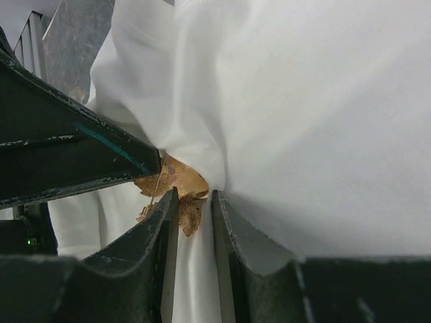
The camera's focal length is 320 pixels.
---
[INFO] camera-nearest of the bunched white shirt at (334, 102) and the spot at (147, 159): the bunched white shirt at (334, 102)
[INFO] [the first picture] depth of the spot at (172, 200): 12.8 cm
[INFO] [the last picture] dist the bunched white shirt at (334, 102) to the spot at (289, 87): 2.2 cm
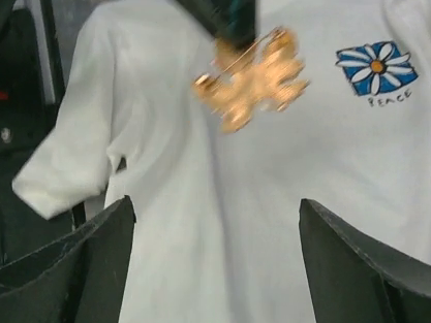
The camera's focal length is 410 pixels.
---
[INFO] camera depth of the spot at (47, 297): 7.6 cm
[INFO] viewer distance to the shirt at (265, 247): 34.1 cm
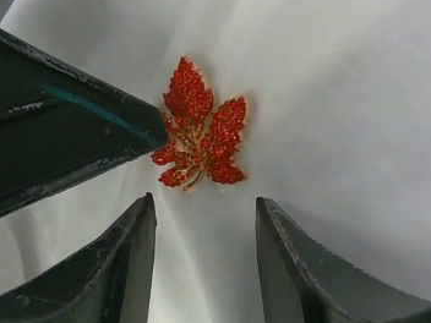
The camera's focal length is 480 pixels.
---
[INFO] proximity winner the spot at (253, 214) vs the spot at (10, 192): the spot at (10, 192)
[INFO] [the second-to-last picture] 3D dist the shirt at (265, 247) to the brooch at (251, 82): 21.2 cm
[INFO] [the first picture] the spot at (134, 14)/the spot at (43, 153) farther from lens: the spot at (134, 14)
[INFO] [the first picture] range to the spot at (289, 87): 13.7 cm
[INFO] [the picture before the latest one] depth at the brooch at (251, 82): 15.8 cm
